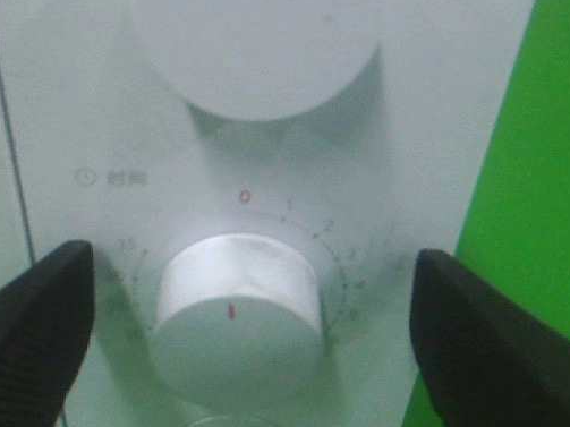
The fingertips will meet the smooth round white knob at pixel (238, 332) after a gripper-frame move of 0.2 inches to the left, 0.2 inches down and 0.3 inches back.
